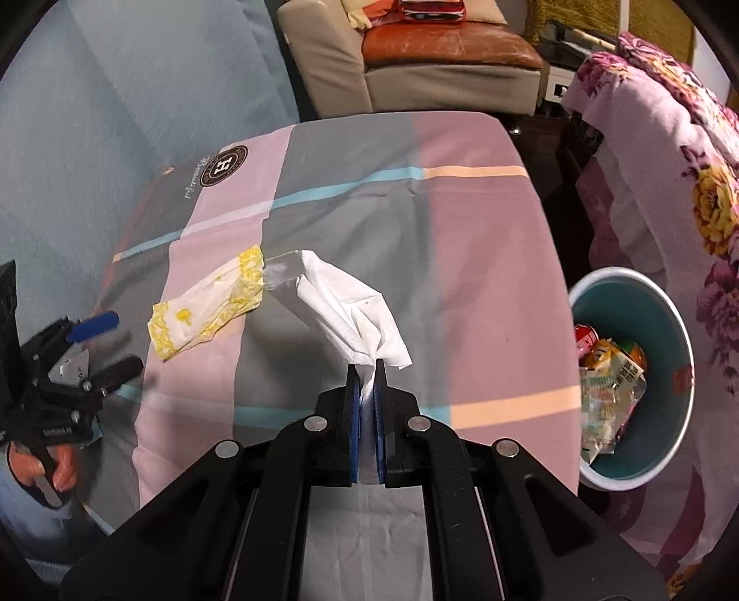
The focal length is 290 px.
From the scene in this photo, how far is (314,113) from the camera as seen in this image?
0.957 metres

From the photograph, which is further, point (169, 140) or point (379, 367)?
point (169, 140)

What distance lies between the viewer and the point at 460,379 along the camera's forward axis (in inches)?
6.63

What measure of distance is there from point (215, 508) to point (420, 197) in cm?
24.7

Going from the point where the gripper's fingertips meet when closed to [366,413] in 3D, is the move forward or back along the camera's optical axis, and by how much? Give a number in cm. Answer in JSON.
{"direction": "back", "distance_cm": 3.0}

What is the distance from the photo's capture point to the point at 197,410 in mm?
196

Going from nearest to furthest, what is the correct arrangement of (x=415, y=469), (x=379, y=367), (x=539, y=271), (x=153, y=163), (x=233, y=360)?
(x=415, y=469)
(x=379, y=367)
(x=539, y=271)
(x=233, y=360)
(x=153, y=163)

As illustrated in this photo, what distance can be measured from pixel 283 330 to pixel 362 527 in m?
0.153

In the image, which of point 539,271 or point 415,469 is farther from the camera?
point 539,271

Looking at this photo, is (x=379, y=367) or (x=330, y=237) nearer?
(x=379, y=367)

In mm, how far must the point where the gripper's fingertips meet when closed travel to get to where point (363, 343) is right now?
23

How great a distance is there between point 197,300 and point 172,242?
0.142 metres

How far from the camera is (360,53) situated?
71.6 centimetres

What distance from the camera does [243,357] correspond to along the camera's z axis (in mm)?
207

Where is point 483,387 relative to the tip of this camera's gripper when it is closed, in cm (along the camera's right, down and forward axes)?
(7.4, 2.0, 3.4)

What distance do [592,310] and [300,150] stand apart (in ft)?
1.370

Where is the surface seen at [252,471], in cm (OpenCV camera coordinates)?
(-3.1, 4.8, 6.4)

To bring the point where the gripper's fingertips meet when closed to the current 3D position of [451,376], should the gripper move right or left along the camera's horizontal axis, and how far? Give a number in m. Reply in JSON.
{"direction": "right", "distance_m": 0.053}

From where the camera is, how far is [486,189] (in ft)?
0.745

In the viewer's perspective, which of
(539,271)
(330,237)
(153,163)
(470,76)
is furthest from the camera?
(470,76)

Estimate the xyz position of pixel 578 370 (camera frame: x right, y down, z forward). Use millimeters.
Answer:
(148, 50, 153)

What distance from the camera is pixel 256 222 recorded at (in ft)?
0.874

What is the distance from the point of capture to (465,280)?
7.66 inches

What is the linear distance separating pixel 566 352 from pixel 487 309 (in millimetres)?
68

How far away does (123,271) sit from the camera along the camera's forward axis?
0.304 metres

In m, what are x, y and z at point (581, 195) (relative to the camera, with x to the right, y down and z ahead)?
(0.525, -0.249, 0.508)

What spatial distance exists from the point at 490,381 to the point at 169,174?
559 mm
